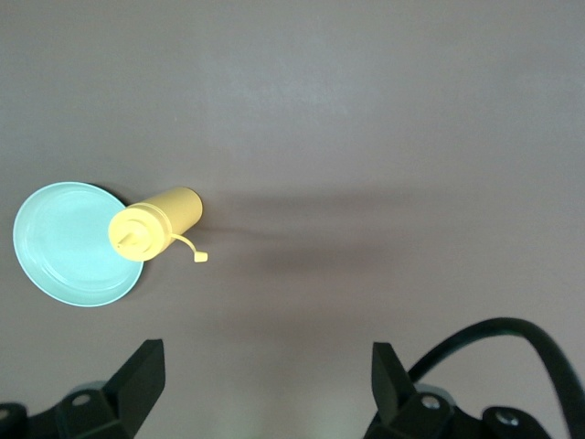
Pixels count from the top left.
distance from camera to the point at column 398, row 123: 51.3 centimeters.
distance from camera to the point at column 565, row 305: 57.7 centimeters.
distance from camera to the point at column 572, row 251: 55.6 centimeters.
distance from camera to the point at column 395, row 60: 49.4 centimeters.
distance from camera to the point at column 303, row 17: 48.2 centimeters.
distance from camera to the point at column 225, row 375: 61.3 centimeters.
